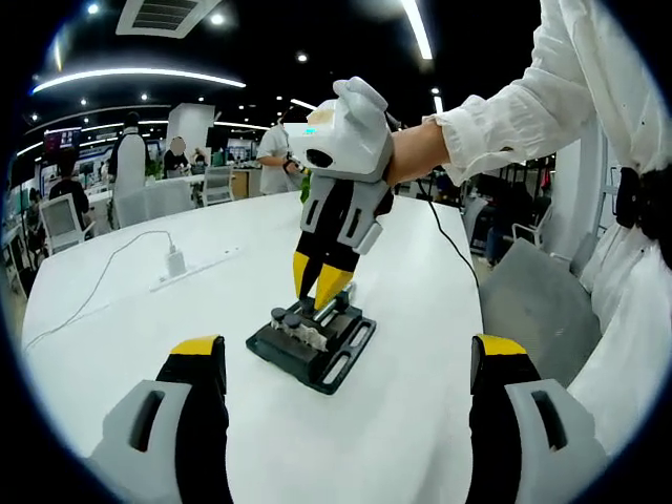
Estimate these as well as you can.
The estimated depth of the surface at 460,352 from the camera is 27.8 cm.
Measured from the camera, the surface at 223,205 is 104.1 cm away.
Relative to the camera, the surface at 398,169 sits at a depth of 19.4 cm.
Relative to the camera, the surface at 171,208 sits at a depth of 87.0 cm.
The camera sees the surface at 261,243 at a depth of 61.0 cm.
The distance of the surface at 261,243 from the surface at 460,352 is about 55.8 cm.
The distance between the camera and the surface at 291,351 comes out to 21.8 cm.
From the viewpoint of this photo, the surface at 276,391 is 20.3 cm away.
